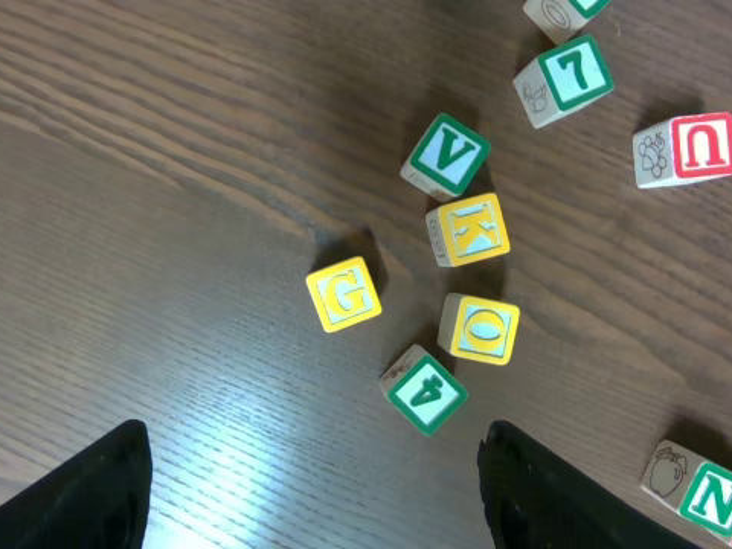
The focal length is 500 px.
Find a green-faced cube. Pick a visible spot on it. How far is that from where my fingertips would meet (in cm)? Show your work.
Where the fingertips would meet: pixel (306, 450), depth ≈ 9.5 cm
Green-faced cube: pixel (446, 160), depth ≈ 23.8 cm
Ahead = object depth - fingertip depth = 23.8 - 9.5 = 14.3 cm
Right of the fingertips ≈ 6.6 cm
Down from the fingertips ≈ -8.9 cm
Total distance = √(ahead² + right² + down²) = √(14.3² + 6.6² + (-8.9)²) = 18.1 cm
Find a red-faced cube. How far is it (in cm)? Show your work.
Pixel: (685, 153)
Edge pixels: (681, 118), (689, 183)
Size in the image = √((689 - 681)² + (183 - 118)²) = 65 px
Actual size ≈ 3.2 cm
Depth = focal length · actual size / size in the image = 500 · 3.2 / 65 = 24.6 cm
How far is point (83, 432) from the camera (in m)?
0.28
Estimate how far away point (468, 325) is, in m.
0.24
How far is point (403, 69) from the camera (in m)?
0.27
